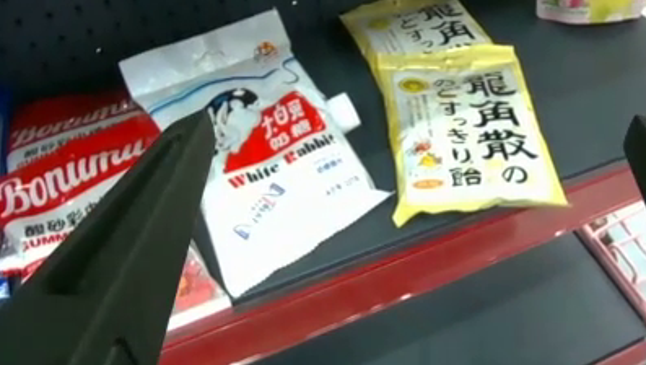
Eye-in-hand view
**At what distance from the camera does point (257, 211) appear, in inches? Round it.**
Somewhere near 16 in.

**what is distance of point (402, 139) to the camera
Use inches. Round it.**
It's 17 in away.

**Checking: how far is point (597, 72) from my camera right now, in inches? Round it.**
I'd say 20 in.

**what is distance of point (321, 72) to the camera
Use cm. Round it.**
53 cm.

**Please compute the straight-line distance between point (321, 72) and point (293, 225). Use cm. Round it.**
~19 cm

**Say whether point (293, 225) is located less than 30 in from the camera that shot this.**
Yes.

